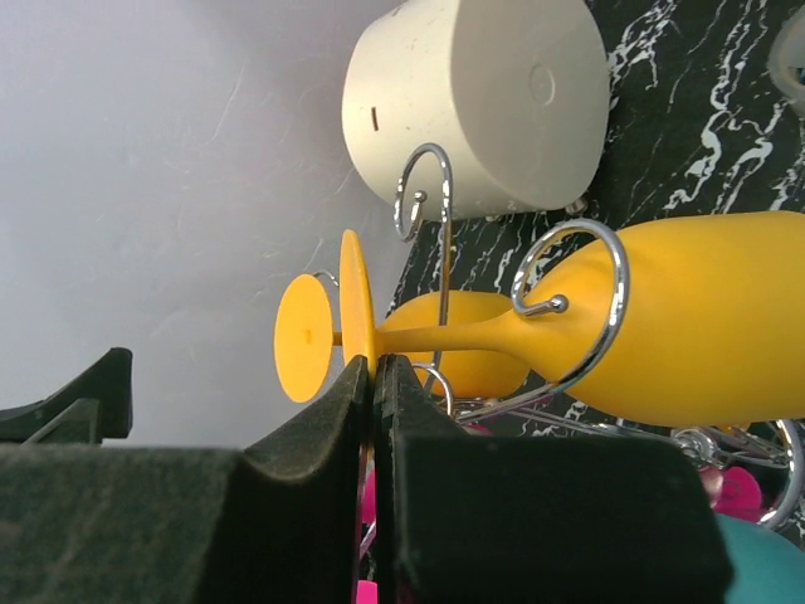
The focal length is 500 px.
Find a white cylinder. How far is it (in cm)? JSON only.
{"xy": [501, 81], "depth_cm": 42.8}
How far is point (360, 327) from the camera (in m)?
0.16
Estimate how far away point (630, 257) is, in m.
0.16
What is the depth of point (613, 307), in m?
0.15
